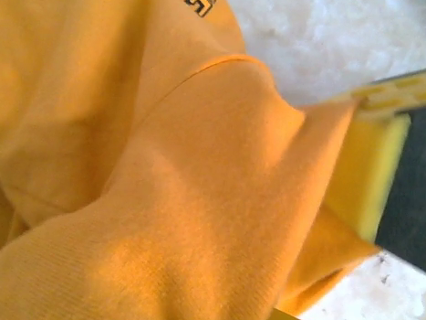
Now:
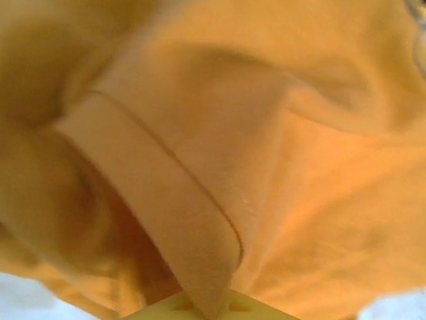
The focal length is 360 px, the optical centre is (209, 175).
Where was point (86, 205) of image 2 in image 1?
out of view
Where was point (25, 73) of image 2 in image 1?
out of view
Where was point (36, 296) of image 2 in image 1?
out of view
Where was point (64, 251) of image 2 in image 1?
out of view
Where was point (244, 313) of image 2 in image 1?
on the gripper
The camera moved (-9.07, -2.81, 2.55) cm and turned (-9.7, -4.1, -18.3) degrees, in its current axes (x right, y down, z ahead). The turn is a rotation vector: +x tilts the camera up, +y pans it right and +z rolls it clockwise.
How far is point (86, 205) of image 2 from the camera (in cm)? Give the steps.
Match in image 1: out of view, so can't triangulate
Depth ≈ 14.8 cm
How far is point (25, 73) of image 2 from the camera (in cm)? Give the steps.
Match in image 1: out of view, so can't triangulate
Depth ≈ 15.3 cm
